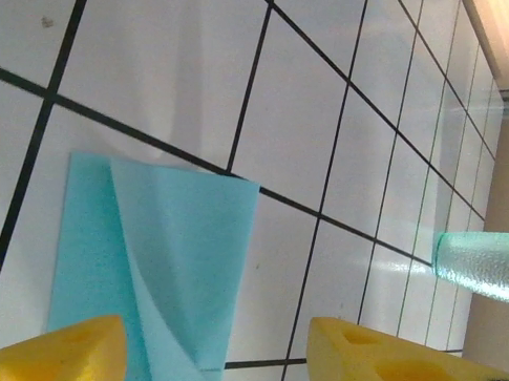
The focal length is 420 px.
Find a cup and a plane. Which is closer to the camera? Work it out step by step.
Cup: pixel (494, 267), depth ≈ 42.1 cm
Plane: pixel (164, 256), depth ≈ 19.2 cm
Comparison: 19.2 < 42.1
Answer: plane
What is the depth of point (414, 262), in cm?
43.2
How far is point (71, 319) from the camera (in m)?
0.162
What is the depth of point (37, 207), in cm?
14.8
